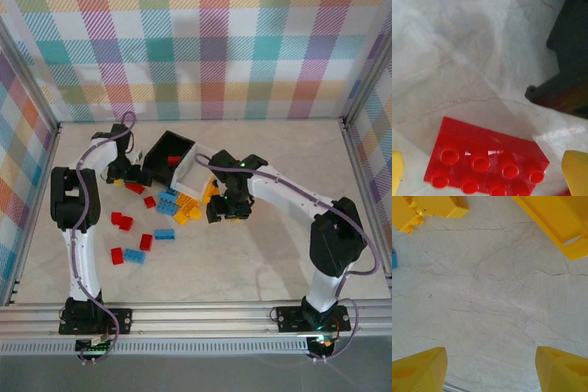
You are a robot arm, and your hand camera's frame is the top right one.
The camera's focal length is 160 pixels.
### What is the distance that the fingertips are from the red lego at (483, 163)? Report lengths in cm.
roughly 1.2 centimetres

